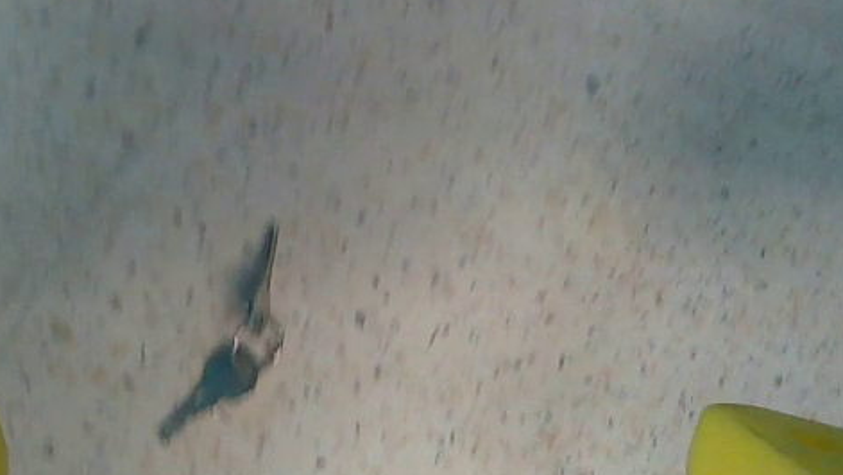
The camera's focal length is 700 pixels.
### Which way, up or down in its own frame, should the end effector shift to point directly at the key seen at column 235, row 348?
down

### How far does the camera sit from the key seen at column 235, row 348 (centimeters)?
18.3

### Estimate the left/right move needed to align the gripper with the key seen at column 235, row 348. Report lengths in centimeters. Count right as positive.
-2.9

